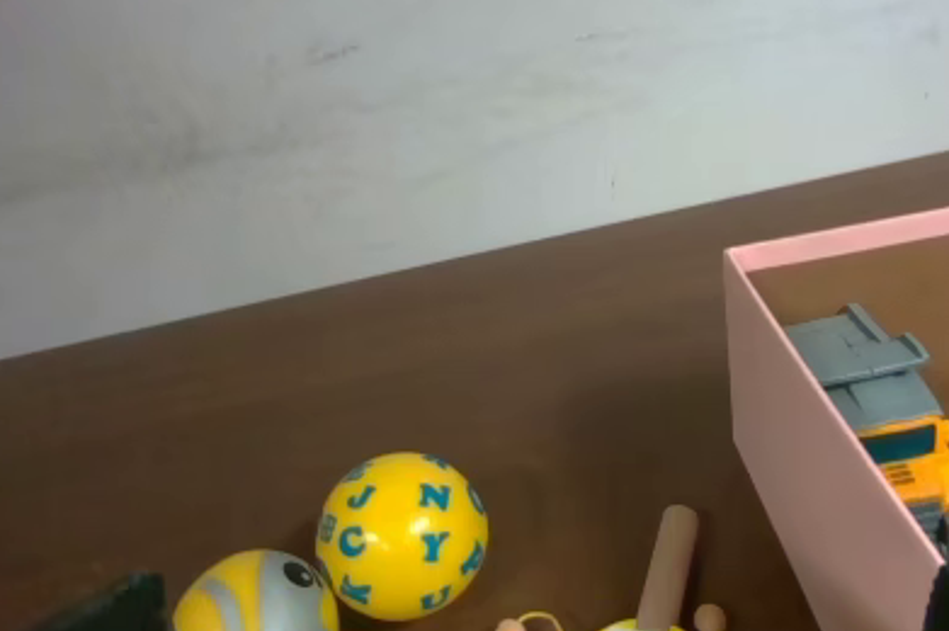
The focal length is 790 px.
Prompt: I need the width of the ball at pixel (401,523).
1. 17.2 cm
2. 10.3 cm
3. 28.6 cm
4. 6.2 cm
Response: 4

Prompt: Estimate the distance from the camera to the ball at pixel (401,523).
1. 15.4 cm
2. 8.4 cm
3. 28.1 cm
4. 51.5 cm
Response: 3

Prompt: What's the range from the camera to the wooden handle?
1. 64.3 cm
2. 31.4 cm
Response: 2

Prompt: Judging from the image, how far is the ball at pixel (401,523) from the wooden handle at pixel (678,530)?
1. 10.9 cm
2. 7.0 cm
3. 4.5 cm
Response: 1

